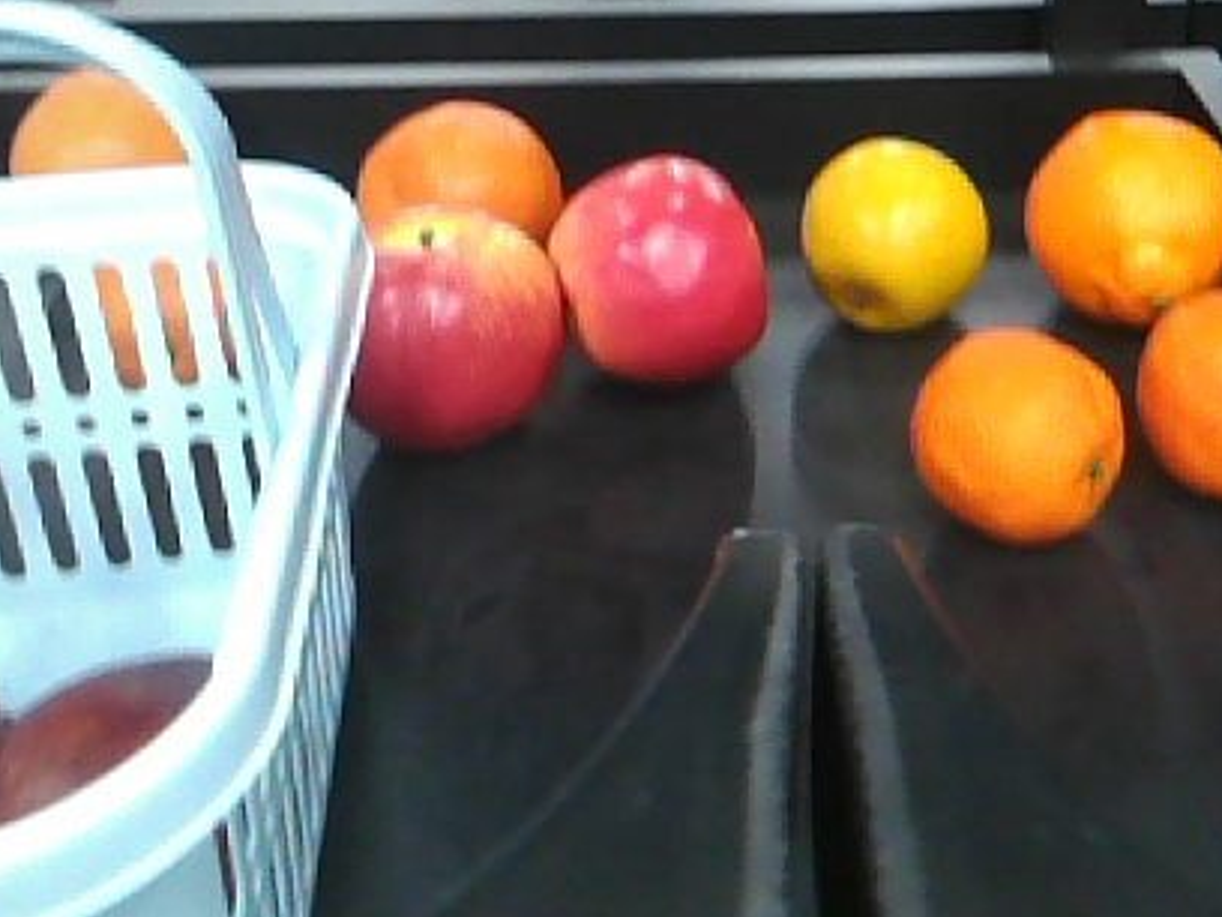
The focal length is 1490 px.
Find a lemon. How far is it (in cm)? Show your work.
Location: (897, 229)
Opposite edges: (825, 165), (959, 299)
Size in pixels = sqrt((959 - 825)**2 + (299 - 165)**2) = 190 px
Physical size ~ 8.3 cm
Distance from the camera = focal length * physical size / size in pixels = 1490 * 8.3 / 190 = 65.1 cm
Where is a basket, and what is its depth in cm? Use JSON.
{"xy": [58, 519], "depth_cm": 49.8}
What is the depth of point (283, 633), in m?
0.29
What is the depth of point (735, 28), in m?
0.87
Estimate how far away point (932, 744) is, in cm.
8.5
